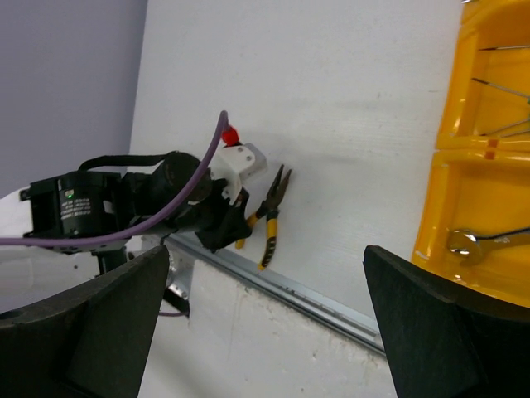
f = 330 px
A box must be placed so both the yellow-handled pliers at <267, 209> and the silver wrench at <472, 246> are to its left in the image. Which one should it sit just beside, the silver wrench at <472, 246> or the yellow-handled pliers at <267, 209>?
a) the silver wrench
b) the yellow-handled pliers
a) the silver wrench
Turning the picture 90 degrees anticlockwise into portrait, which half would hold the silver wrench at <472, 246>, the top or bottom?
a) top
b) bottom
a) top
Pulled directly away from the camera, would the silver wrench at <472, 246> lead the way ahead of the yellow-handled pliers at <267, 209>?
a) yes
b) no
b) no
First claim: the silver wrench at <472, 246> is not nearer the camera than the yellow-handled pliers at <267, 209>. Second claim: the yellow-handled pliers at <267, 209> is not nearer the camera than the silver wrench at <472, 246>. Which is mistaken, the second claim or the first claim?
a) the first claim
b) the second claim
a) the first claim
